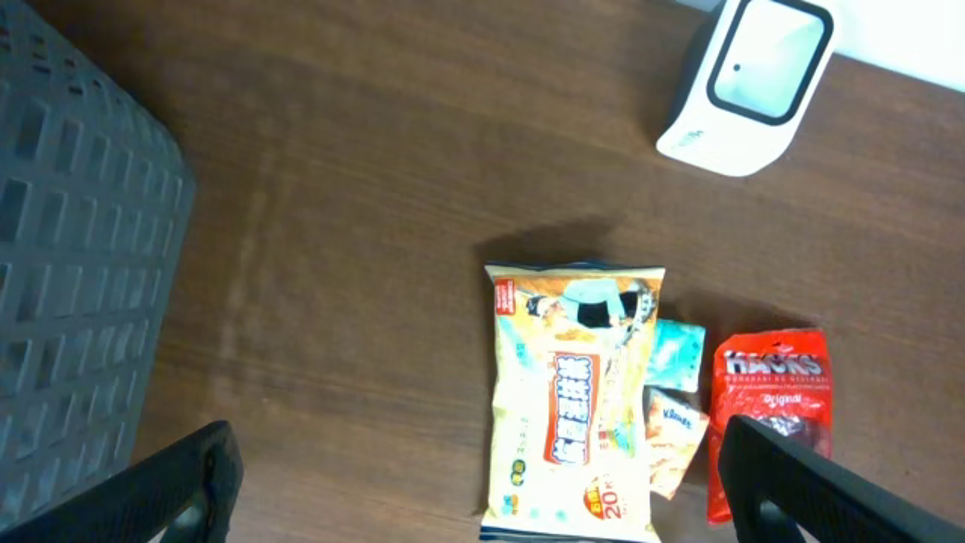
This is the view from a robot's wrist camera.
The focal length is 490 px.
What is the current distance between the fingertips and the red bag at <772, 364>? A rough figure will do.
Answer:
15 inches
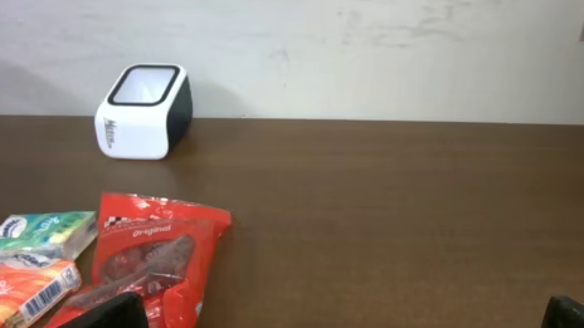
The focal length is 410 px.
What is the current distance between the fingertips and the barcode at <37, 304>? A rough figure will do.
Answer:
12 inches
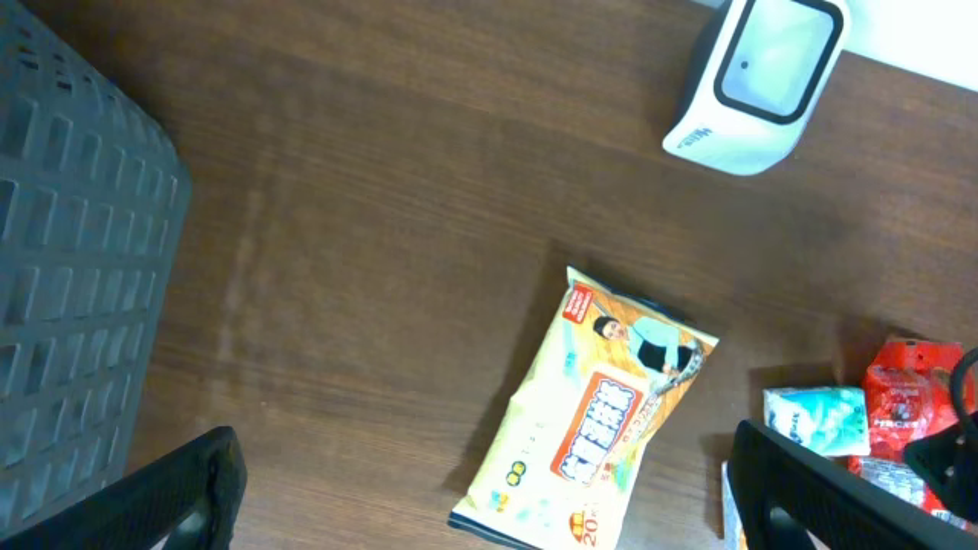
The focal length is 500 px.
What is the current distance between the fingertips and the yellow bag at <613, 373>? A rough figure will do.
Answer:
11 inches
